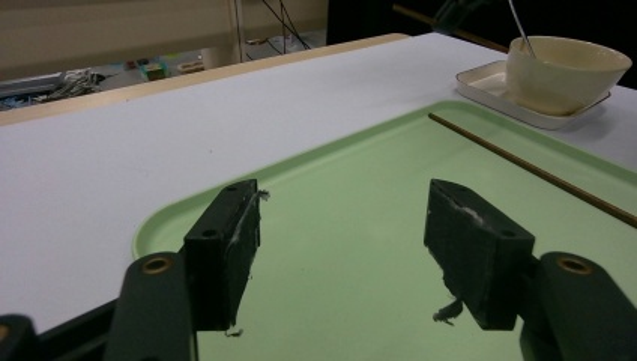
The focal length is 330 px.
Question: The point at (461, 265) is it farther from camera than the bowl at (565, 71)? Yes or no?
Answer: No

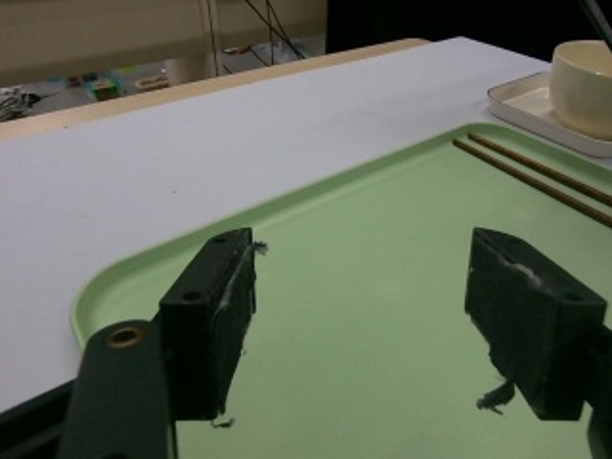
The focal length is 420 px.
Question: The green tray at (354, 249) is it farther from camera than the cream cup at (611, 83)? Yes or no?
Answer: No

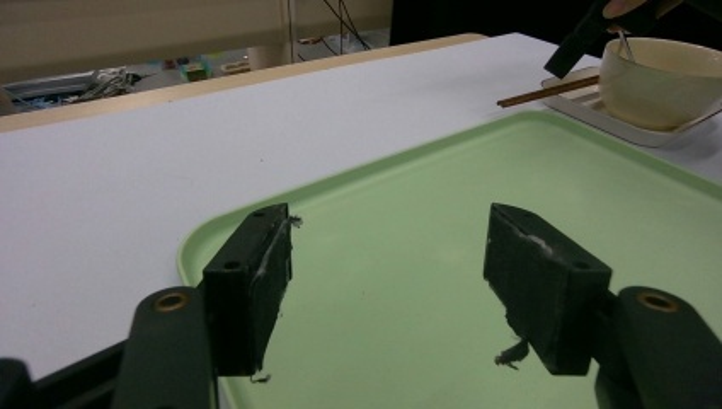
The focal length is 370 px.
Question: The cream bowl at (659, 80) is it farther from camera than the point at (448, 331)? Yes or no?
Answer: Yes

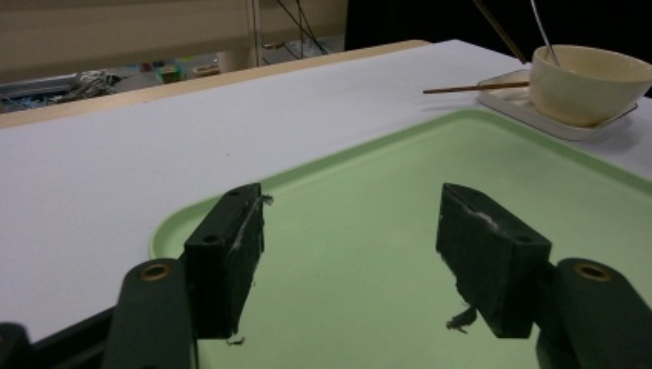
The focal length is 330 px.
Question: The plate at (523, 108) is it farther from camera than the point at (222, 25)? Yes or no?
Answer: No

